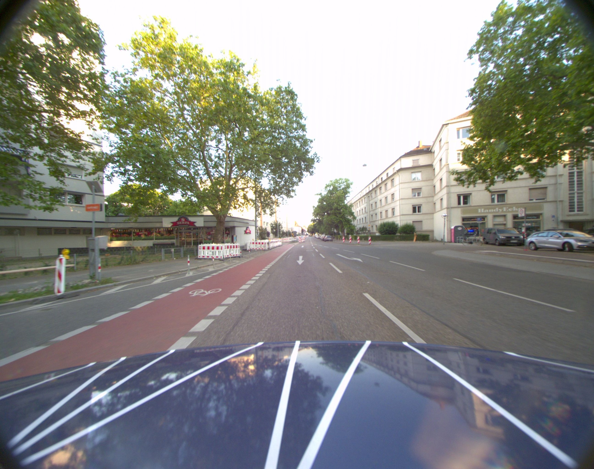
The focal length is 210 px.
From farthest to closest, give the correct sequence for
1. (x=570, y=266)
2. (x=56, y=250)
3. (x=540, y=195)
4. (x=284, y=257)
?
(x=540, y=195), (x=56, y=250), (x=284, y=257), (x=570, y=266)

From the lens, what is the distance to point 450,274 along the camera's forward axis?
817 centimetres

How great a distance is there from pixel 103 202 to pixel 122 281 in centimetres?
2128

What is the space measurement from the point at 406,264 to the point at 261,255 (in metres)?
12.4

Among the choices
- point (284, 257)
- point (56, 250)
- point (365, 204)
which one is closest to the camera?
point (284, 257)

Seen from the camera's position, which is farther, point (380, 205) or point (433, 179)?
point (380, 205)

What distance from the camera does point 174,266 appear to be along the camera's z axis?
42.2ft

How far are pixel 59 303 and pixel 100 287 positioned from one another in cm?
162

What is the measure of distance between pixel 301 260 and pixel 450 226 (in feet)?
84.5

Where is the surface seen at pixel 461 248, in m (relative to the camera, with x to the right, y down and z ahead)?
(14.97, 1.09, 19.07)

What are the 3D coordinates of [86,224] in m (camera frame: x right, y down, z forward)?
(-20.83, -1.24, 20.48)

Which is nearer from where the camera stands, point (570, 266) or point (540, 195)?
point (570, 266)

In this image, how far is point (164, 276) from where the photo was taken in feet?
31.1

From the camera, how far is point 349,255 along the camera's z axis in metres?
15.2

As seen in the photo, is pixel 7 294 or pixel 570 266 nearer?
pixel 7 294

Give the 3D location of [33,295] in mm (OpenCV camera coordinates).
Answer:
(-8071, 1794, 6369)

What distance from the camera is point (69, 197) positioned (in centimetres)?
2131

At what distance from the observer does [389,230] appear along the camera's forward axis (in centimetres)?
3678

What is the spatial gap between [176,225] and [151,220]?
412cm

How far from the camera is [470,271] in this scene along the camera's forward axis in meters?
8.78

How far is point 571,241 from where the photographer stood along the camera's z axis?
42.2 ft

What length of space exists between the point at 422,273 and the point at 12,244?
30.5m

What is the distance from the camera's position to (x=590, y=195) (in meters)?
23.6
